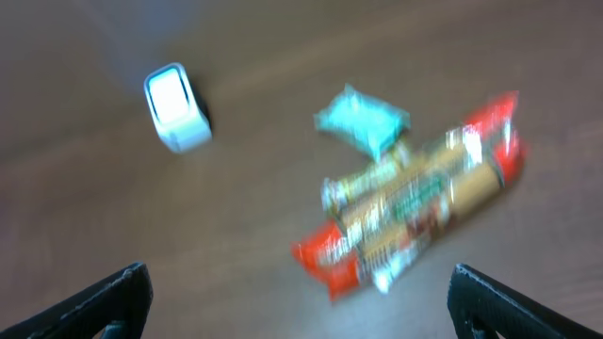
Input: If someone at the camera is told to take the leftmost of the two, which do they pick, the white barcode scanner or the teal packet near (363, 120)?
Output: the white barcode scanner
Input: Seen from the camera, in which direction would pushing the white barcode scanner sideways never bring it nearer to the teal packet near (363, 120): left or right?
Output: left
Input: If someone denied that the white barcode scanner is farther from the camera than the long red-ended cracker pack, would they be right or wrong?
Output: wrong
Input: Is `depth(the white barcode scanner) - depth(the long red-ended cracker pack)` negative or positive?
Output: positive
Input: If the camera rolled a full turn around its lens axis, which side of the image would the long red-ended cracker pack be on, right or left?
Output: right
